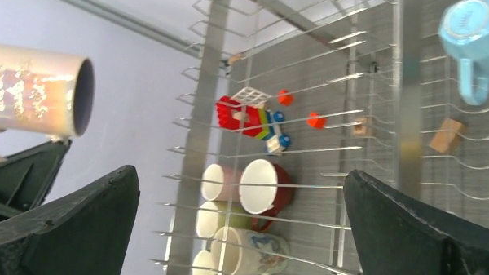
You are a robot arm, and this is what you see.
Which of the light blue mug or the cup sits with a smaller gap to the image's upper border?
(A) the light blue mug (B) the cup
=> (A) the light blue mug
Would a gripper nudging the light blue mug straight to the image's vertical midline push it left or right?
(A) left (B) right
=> (A) left
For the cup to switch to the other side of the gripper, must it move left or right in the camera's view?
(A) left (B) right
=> (B) right
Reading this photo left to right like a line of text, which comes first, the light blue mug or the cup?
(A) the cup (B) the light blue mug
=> (A) the cup
